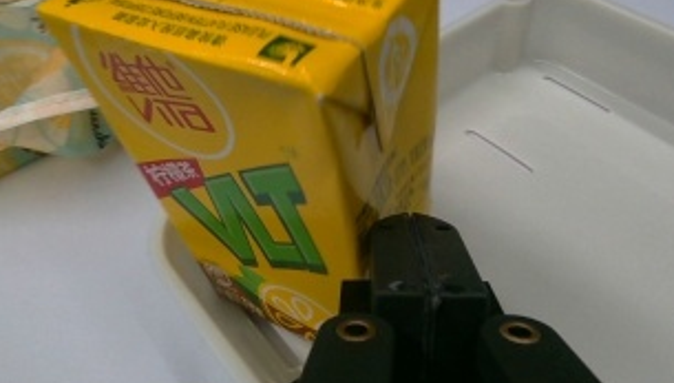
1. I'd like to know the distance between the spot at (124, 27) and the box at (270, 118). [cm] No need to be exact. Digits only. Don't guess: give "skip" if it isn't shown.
3
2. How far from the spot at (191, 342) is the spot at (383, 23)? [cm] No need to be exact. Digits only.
13
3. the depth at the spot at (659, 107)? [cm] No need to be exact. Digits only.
21
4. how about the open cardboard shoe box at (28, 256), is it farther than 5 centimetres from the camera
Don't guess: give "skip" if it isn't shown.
skip
